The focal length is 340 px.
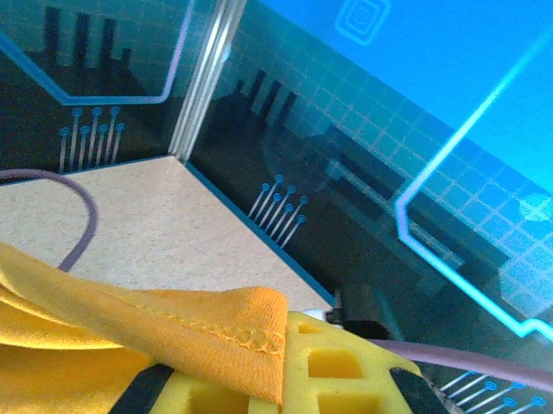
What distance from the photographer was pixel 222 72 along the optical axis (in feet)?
2.45

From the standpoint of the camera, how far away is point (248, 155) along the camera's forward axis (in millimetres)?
768

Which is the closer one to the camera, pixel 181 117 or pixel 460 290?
pixel 460 290

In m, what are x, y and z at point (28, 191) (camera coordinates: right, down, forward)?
(-0.431, -0.027, 0.577)

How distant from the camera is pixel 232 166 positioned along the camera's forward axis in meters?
0.80

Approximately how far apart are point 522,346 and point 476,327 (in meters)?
0.07

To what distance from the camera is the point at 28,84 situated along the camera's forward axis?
0.51m

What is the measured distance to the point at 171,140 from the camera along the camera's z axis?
0.84 m

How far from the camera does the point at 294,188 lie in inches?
28.33

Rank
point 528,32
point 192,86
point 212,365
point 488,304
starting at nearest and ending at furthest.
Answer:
point 212,365
point 528,32
point 488,304
point 192,86

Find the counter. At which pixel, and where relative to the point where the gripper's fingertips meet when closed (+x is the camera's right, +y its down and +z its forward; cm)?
(148, 228), offset (-24.4, 0.8, 54.2)

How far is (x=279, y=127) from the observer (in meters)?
0.70

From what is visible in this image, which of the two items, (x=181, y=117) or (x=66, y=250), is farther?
(x=181, y=117)

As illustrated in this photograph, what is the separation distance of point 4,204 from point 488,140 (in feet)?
2.51

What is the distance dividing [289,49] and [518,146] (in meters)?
0.42

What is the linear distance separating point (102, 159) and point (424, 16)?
2.155ft

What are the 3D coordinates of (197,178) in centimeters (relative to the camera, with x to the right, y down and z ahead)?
(-19.2, -6.7, 82.0)

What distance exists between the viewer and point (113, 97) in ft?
2.09
